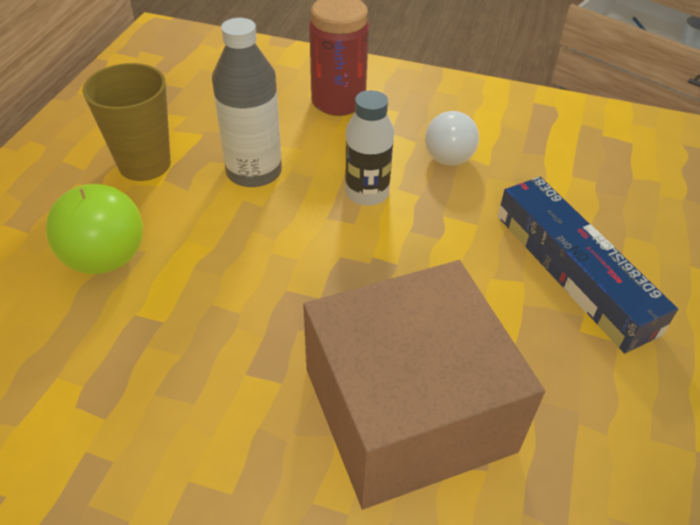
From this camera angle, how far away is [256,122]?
0.65 metres

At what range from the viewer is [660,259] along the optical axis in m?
0.65

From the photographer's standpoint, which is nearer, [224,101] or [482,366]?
[482,366]

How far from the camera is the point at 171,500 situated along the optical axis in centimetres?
48.4

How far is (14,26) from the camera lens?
757mm

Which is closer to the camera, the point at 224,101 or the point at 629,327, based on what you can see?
the point at 629,327

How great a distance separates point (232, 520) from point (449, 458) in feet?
0.51

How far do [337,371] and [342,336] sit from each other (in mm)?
29

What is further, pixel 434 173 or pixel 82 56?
pixel 82 56

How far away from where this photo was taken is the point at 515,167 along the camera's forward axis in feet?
2.42

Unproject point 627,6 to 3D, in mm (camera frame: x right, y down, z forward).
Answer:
(721, -664, 1776)

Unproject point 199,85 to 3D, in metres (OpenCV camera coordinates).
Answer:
(-0.182, -0.215, 0.831)

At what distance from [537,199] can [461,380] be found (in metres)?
0.26

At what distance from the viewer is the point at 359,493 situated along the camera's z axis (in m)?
0.47

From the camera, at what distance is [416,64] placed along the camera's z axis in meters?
0.87

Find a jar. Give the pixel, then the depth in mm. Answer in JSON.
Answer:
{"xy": [338, 54], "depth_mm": 729}

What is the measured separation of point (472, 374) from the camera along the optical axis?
0.46 meters

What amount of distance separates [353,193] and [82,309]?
27.7 centimetres
